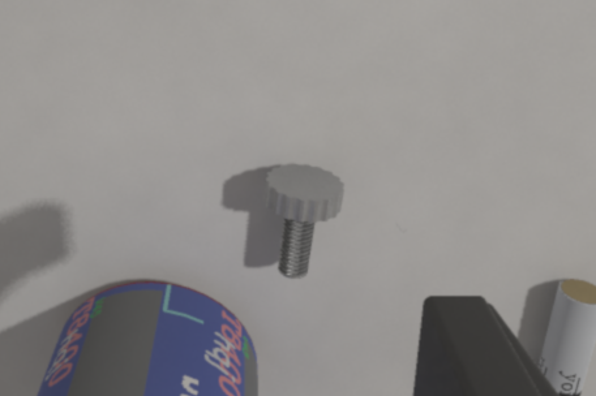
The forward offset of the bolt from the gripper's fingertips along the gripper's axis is 0.09 metres.
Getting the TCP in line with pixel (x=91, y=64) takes 0.03 metres left and 0.01 metres up.
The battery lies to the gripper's right.
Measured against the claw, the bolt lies right.
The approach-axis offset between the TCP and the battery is 0.10 metres.
